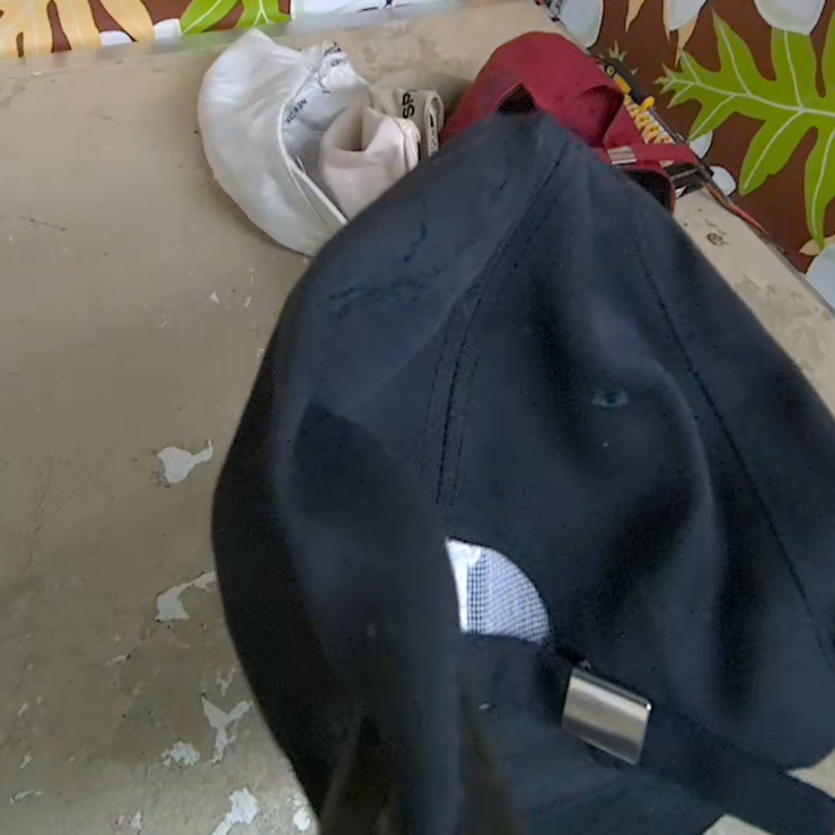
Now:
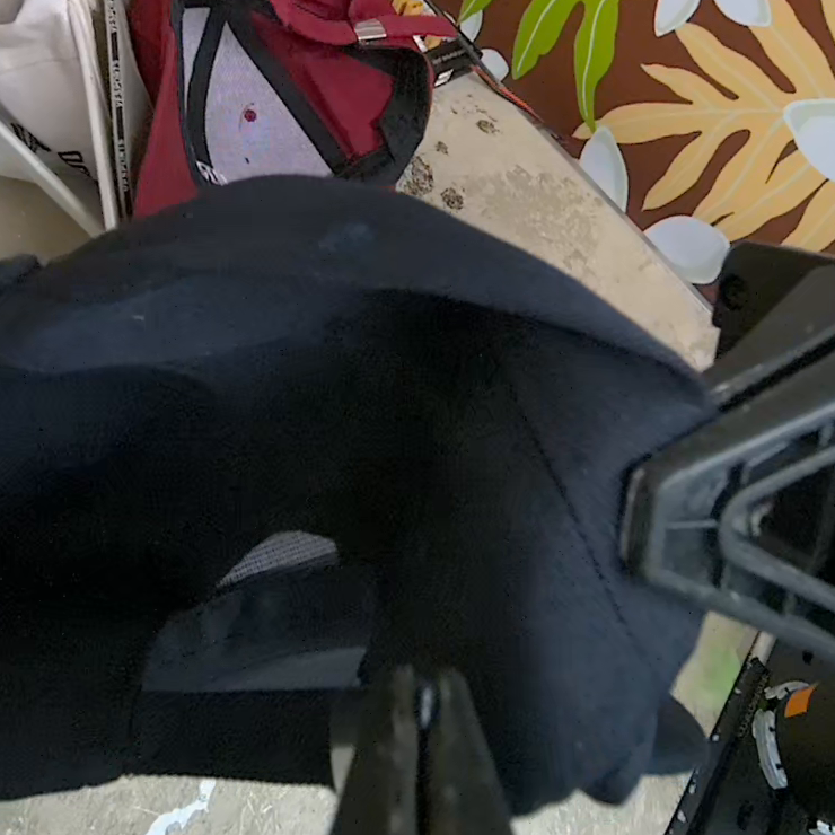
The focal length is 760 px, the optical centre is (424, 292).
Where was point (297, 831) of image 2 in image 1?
hidden
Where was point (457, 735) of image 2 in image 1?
on the gripper
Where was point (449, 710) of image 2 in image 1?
on the gripper
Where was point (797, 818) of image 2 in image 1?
out of view
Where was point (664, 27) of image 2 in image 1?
out of view
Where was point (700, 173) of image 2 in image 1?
out of view
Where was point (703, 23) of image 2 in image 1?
out of view
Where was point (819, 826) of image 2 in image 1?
out of view
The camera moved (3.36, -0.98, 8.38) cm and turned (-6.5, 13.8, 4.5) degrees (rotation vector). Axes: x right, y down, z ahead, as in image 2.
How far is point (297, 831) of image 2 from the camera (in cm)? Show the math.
In image 1: hidden, so can't triangulate
Depth ~ 31.5 cm
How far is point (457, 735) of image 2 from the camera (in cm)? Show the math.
In image 1: it moves with the camera, so can't triangulate
Depth ~ 8.1 cm
